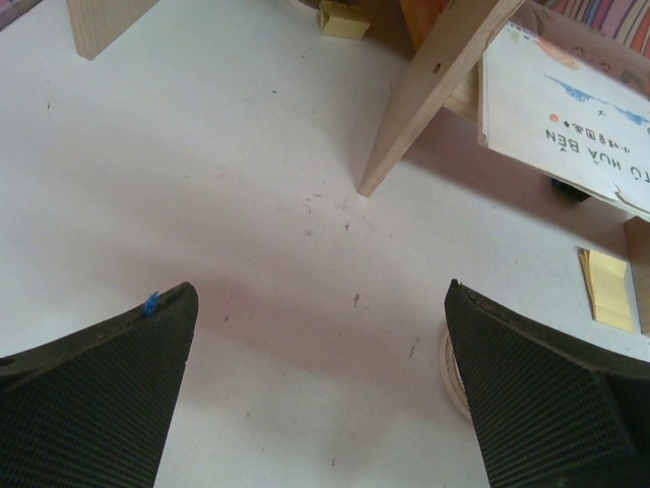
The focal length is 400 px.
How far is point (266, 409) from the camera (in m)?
0.245
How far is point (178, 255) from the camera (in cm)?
27.0
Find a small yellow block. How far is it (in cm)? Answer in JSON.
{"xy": [341, 20], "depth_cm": 42.7}
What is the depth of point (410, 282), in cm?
32.6
